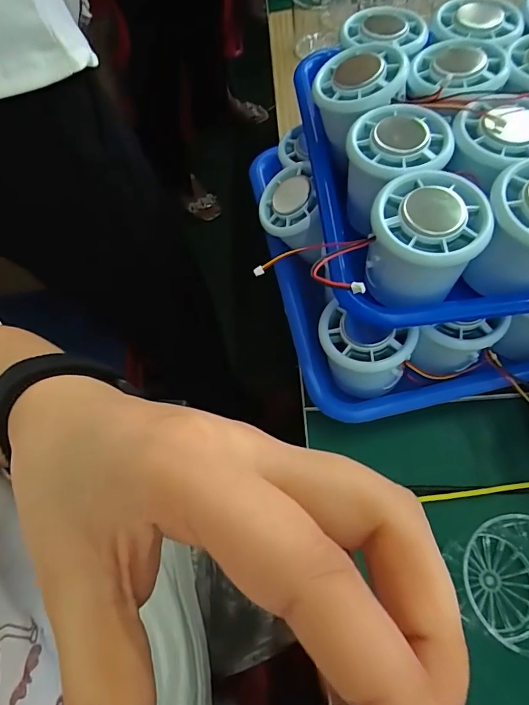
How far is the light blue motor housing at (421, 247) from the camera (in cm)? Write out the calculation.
Edges: (429, 170), (429, 303)
Real size ≈ 7.1 cm
Size in the image = 303 − 170 = 133 px
Focal length ≈ 440 px
Distance = focal length × real size ÷ size in the image = 440 × 7.1 ÷ 133 = 23.5 cm
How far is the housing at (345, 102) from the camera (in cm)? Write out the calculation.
Edges: (405, 53), (329, 143)
Real size ≈ 7.6 cm
Size in the image = √((405 − 329)² + (143 − 53)²) = 118 px
Distance = focal length × real size ÷ size in the image = 440 × 7.6 ÷ 118 = 28.3 cm
